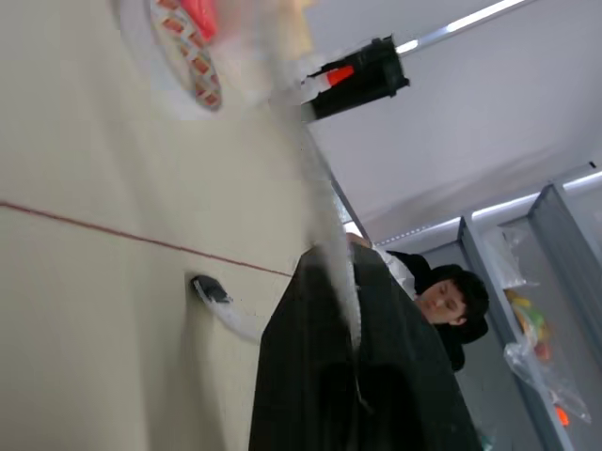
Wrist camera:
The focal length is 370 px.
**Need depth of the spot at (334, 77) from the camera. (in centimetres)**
The camera is 48.8 centimetres from the spot at (334, 77).

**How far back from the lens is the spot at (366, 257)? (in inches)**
Roughly 3.0 inches from the viewpoint.

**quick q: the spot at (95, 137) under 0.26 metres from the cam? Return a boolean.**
True

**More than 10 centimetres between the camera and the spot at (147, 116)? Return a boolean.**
True

